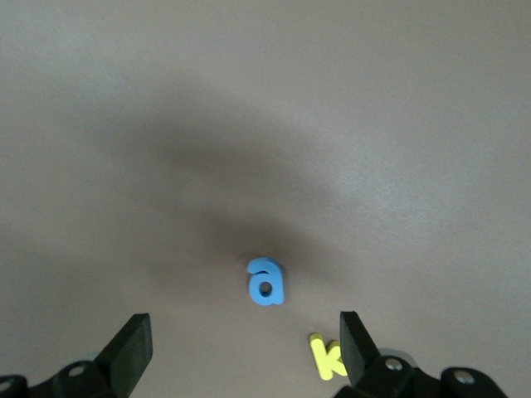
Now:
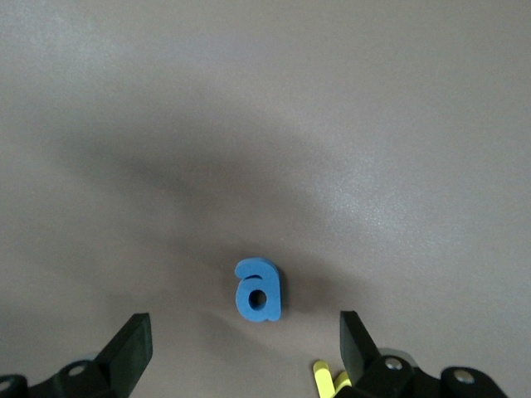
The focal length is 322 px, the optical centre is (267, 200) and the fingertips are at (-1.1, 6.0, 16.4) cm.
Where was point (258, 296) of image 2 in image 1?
[266, 286]
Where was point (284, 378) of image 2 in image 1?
[288, 347]
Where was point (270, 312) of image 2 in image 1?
[275, 298]
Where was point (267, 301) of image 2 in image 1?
[273, 290]
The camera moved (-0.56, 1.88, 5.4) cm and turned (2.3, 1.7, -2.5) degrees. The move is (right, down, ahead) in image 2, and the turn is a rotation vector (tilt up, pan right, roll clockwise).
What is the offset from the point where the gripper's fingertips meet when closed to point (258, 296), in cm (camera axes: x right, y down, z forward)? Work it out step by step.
In image 1: (266, 286)
Lens distortion: small
Corrected for the turn = (266, 286) rotated by (-2.3, -1.7, 2.5) degrees = (252, 300)
Disparity in x = 252 - 258 = -6 px, too small to triangulate
Depth: about 17.4 cm
Right of the camera = (x - centre x) * depth / focal length = (258 - 267) * 17.4 / 322 = -0.5 cm
Down from the camera = (y - centre y) * depth / focal length = (296 - 200) * 17.4 / 322 = 5.2 cm
From the fingertips = (right, down, depth) - fingertips = (-0.5, 5.2, 17.4) - (-1.1, 6.0, 16.4) = (0.6, -0.8, 1.0) cm
Between the fingers? maybe
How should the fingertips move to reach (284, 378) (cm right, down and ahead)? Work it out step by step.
In image 1: (288, 347)
Lens distortion: small
Corrected for the turn = (288, 347) rotated by (-2.3, -1.7, 2.5) degrees = (272, 363)
Disparity in y = 363 - 378 = -15 px
Pixels from centre = 363 - 200 = 163 px
Depth = (focal length * move down - pixels from centre * move ahead) / disparity = (322 * 1.88 - 163 * 5.4) / (-15) = (605.36 - 880.2) / (-15) = -274.84 / (-15) = 18.3 cm
Right of the camera = (x - centre x) * depth / focal length = (284 - 267) * 18.3 / 322 = 1.0 cm
Down from the camera = (y - centre y) * depth / focal length = (378 - 200) * 18.3 / 322 = 10.1 cm
From the fingertips = (right, down, depth) - fingertips = (1.0, 10.1, 18.3) - (-1.1, 6.0, 16.4) = (2.1, 4.1, 1.9) cm
Between the fingers? no
